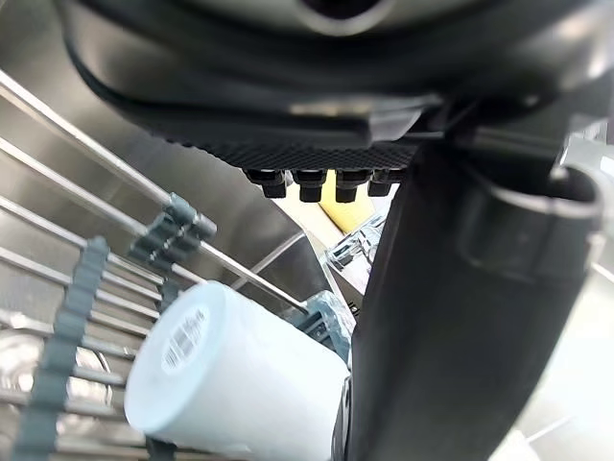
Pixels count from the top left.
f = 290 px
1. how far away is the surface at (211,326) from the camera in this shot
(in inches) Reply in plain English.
Seen from the camera, the surface at (211,326) lies at a depth of 6 inches.
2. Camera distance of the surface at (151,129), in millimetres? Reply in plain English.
The distance from the camera to the surface at (151,129) is 56 millimetres.
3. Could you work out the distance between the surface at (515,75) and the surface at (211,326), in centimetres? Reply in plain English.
A string stretched from the surface at (515,75) to the surface at (211,326) would measure 15 centimetres.
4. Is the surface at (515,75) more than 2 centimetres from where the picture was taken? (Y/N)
Y
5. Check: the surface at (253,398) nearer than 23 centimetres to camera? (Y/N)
Y
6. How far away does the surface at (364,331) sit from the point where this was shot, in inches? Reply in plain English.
The surface at (364,331) lies at roughly 3 inches from the camera.
